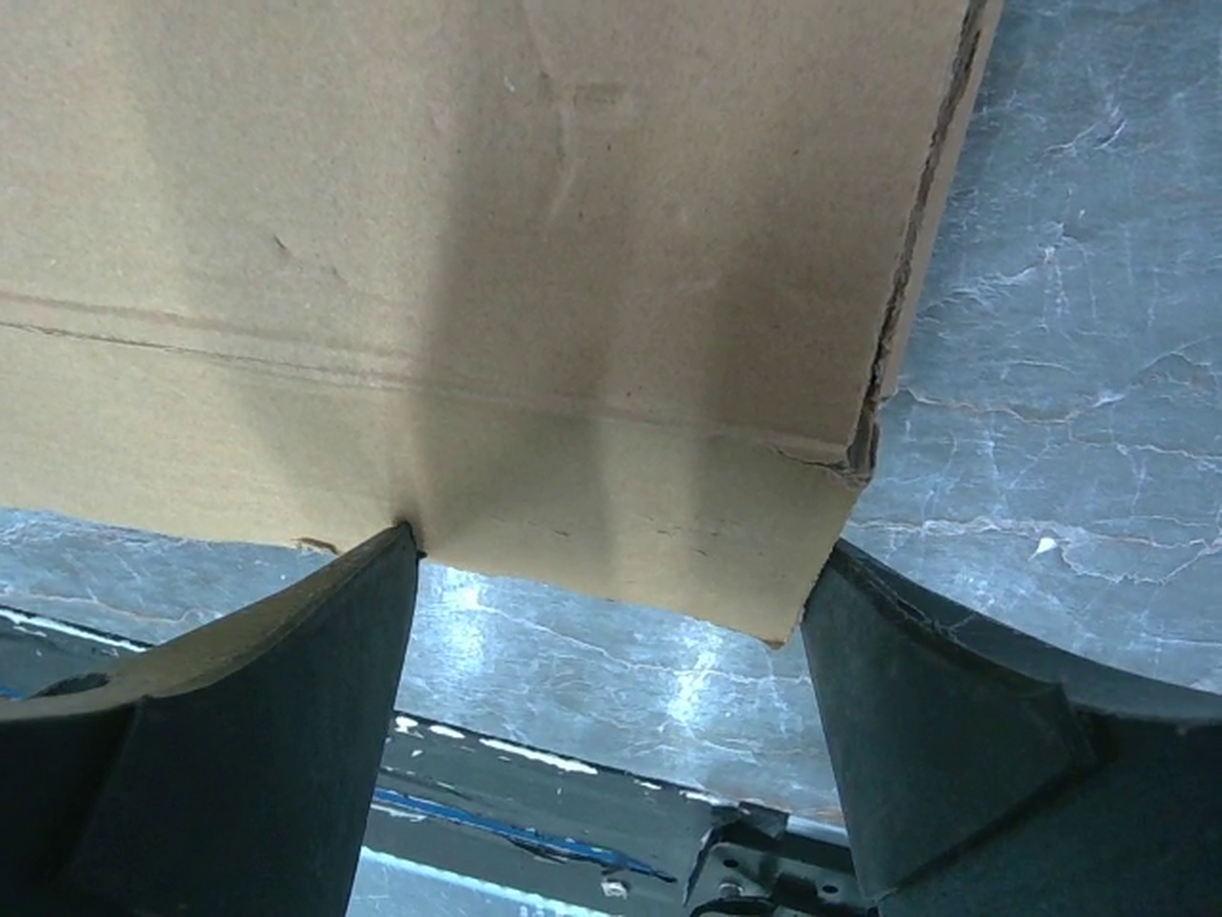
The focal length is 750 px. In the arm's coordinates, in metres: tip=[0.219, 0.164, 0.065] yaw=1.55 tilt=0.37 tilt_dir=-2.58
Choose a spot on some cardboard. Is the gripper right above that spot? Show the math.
Cardboard: at (537, 281)
Spot straight below the gripper: (601, 545)
Offset right in the image ≈ -0.006 m
Offset up in the image ≈ 0.059 m
Image right, in the arm's axes = (cos(yaw), sin(yaw)) = (cos(1.55), sin(1.55)) = (0.021, 1.000)
Image up, in the arm's axes = (-sin(yaw), cos(yaw)) = (-1.000, 0.021)
Move = offset right · image right + offset up · image up = -0.006 · (0.021, 1.000) + 0.059 · (-1.000, 0.021) = (-0.059, -0.005) m
Goal = tip + move = (0.219, 0.164) + (-0.059, -0.005) = (0.160, 0.159) m
Length of the move = √((-0.059)² + (-0.005)²) = 0.059 m
Lined up (within 0.02 m)? 0.059 ≥ 0.02, so no
